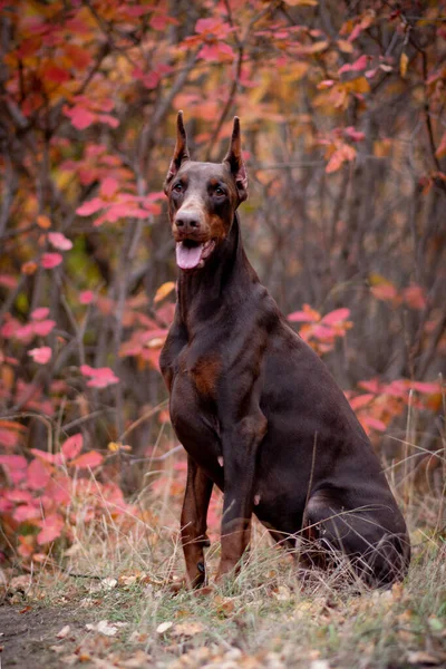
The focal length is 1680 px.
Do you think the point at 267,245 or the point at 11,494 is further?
the point at 267,245

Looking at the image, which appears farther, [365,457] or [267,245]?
[267,245]

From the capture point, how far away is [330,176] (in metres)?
18.0

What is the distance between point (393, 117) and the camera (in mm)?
14844

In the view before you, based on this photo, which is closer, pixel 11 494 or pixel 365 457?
pixel 365 457

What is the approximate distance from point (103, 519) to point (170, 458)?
248 cm

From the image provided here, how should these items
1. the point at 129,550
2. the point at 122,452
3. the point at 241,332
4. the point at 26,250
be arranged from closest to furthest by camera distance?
the point at 241,332
the point at 129,550
the point at 122,452
the point at 26,250

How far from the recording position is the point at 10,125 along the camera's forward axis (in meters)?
14.4

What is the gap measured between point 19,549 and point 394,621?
15.7 feet

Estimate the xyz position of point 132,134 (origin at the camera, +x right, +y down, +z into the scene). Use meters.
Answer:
(-0.91, -2.01, 16.84)

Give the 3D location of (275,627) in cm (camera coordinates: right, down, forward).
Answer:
(20, 108, 618)

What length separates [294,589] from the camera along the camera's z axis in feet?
23.3

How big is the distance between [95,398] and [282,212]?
297cm

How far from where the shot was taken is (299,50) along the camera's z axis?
1227 cm

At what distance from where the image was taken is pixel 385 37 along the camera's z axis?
13.1 metres

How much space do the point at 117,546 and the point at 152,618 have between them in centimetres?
237

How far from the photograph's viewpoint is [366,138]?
45.2 feet

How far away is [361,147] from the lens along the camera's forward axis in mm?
14266

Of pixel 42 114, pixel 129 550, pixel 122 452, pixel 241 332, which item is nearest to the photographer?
pixel 241 332

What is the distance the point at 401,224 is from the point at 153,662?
12.0m

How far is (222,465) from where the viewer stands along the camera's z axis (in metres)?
7.55

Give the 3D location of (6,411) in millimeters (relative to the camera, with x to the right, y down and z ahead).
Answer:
(-1667, 596, 12883)

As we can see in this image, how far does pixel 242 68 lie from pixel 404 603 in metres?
7.73
